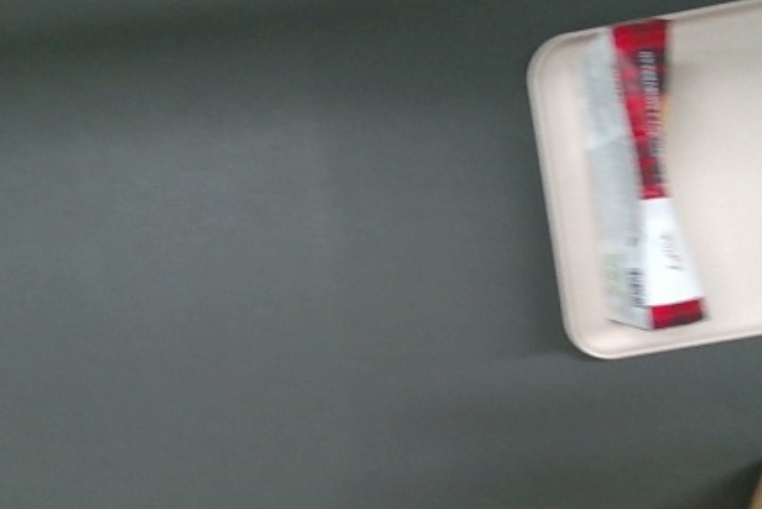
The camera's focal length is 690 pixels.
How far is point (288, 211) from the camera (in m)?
0.587
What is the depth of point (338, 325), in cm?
59.4
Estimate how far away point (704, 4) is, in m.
0.549
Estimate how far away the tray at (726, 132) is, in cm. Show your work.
True size ≈ 26.6 cm
Opposite edges: (707, 10), (759, 334)
Apparent size = √((759 - 707)² + (334 - 10)²) = 328 px
Depth = focal length · true size / apparent size = 690 · 26.6 / 328 = 56.0 cm
